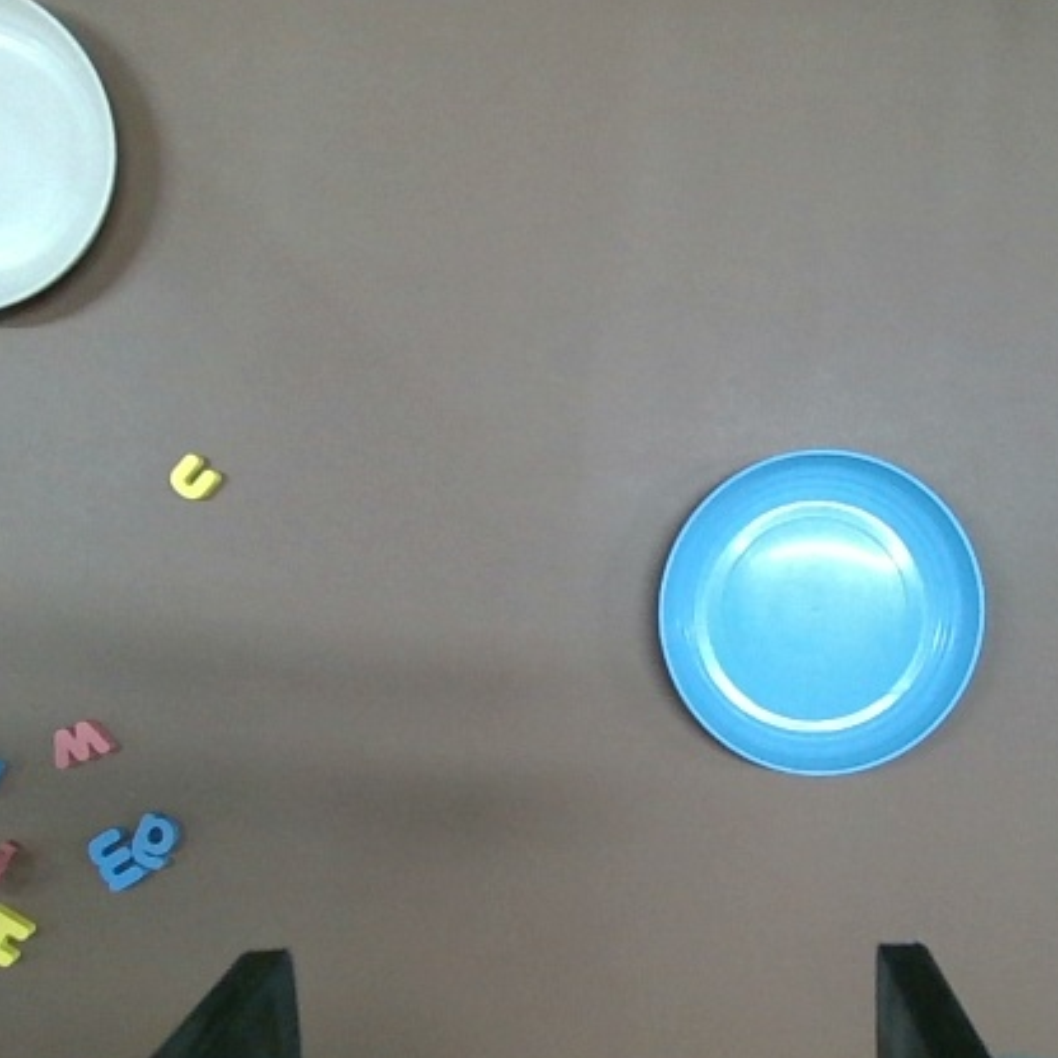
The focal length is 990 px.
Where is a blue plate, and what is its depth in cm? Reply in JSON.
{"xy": [820, 591], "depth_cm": 61.2}
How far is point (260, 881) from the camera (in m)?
0.62
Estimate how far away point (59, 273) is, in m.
0.58
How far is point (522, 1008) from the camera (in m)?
0.63
